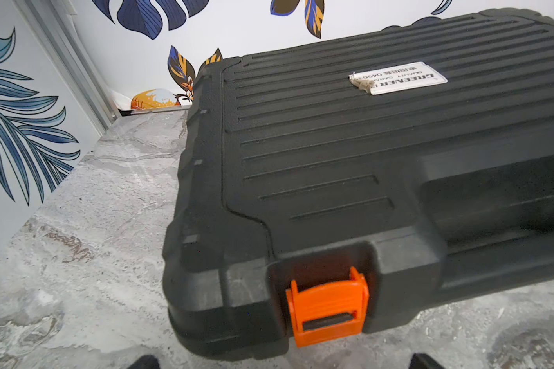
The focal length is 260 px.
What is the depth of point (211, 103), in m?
0.208
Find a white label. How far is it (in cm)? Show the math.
Pixel: (412, 75)
Endpoints: (354, 85), (437, 71)
Size in the image = √((437 − 354)² + (85 − 71)²) = 84 px
Real size ≈ 6.7 cm
Distance from the camera = focal length × real size ÷ size in the image = 260 × 6.7 ÷ 84 = 20.7 cm
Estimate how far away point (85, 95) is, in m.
0.393
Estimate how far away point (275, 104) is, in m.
0.197
